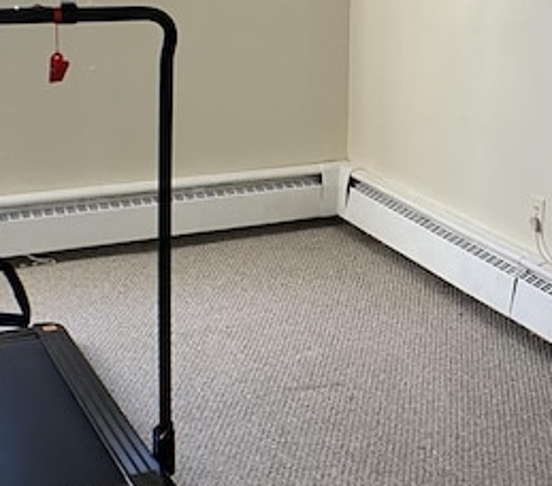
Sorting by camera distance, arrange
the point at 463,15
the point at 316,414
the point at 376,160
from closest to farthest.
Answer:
the point at 316,414
the point at 463,15
the point at 376,160

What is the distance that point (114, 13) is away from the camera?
241 cm

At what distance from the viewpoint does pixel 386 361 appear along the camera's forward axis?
11.4 ft

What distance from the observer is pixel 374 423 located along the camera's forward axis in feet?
10.2

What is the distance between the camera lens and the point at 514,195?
149 inches

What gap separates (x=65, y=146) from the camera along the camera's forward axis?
4.34 metres

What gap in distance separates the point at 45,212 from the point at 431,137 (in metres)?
1.38

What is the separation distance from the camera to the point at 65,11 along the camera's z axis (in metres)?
2.36

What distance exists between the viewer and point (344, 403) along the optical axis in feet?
10.6

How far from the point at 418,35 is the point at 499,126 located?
57 cm

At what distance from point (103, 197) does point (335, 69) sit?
1.03 meters

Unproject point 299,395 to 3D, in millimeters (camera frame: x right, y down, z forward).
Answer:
(65, 411, 3274)

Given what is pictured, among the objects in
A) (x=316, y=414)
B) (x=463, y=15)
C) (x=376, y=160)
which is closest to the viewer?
(x=316, y=414)

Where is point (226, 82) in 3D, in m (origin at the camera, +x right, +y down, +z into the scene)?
(-0.18, -0.60, 4.51)

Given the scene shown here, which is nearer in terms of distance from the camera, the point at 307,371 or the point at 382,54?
the point at 307,371

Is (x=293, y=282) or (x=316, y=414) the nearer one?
(x=316, y=414)

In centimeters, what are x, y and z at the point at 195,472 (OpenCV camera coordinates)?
(-19, 54, 290)

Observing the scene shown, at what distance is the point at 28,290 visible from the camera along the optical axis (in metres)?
4.03

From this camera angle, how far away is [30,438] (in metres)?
2.89

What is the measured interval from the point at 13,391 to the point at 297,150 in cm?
190

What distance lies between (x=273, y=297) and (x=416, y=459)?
1.17m

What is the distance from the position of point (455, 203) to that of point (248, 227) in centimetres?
90

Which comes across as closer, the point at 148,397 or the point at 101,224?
the point at 148,397
